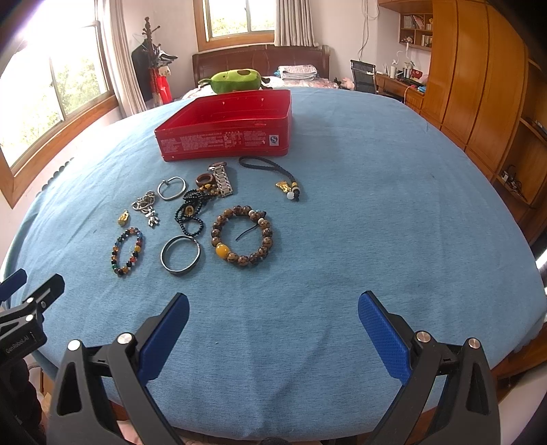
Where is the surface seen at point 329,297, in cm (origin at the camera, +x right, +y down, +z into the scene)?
(5.3, 6.0, 18.9)

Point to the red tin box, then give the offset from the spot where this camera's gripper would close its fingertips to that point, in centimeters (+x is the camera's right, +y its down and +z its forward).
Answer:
[227, 127], offset (-7.4, -20.8, 17.3)

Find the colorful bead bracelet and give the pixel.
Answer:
[127,251]

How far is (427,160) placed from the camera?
34.7cm

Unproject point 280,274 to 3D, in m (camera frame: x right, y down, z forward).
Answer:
(0.007, 0.040, 0.207)

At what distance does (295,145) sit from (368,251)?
0.793 ft

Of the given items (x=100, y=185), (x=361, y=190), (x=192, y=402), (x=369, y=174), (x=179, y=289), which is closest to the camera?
(x=192, y=402)

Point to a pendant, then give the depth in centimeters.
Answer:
(283, 187), 28.2 centimeters

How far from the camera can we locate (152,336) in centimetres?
6.7

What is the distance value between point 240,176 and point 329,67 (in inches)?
112.90

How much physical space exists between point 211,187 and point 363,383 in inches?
11.75

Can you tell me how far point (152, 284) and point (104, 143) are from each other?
0.696 m

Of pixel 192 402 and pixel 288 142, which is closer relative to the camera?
pixel 192 402

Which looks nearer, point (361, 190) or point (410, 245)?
point (410, 245)

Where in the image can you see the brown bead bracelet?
(242, 235)

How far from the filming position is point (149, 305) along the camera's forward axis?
184mm

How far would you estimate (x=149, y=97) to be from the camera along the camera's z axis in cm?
177.5

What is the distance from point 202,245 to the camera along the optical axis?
0.231 metres

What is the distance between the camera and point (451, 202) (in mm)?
266

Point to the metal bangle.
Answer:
[180,254]

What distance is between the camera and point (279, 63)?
2076 mm

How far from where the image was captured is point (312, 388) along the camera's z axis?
0.137 meters
